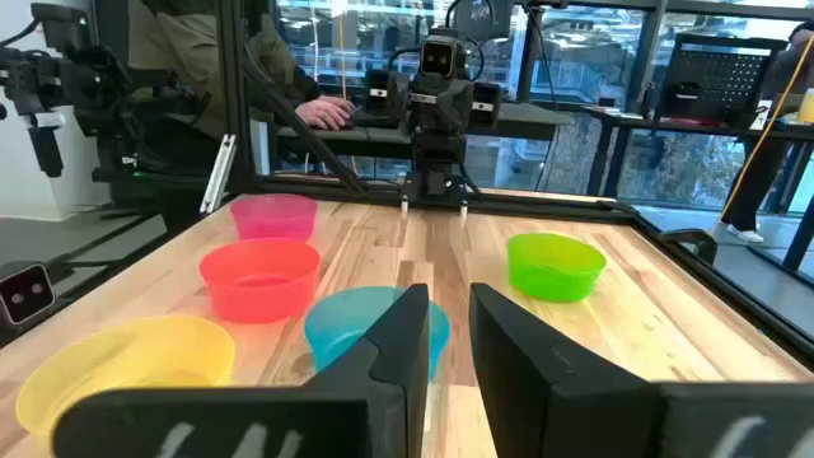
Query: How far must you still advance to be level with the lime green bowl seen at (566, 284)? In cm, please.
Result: 32 cm from the fingertips.
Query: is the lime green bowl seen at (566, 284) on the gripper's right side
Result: Yes.
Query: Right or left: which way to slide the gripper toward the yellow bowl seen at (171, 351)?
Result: The yellow bowl seen at (171, 351)? left.
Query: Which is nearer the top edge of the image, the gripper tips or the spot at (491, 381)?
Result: The gripper tips are closer to the top edge than the spot at (491, 381).
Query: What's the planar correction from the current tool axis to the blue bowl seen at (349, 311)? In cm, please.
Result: The in-plane displacement from the gripper axis to the blue bowl seen at (349, 311) amounts to 7 cm to the left and 15 cm down.
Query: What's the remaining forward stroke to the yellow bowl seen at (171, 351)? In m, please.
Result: Looks like 0.18 m.
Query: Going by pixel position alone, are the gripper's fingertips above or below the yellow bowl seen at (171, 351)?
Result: In the picture, the gripper's fingertips are above the yellow bowl seen at (171, 351).
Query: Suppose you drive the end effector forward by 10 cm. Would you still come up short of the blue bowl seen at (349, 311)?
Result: Yes.
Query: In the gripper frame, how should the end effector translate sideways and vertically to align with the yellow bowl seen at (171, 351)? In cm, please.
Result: The in-plane displacement from the gripper axis to the yellow bowl seen at (171, 351) amounts to 21 cm to the left and 15 cm down.
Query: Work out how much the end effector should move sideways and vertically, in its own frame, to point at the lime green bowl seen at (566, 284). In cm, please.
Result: In the end effector's frame, pointing the fingers straight at the lime green bowl seen at (566, 284) calls for a shift of 16 cm to the right and 17 cm down.
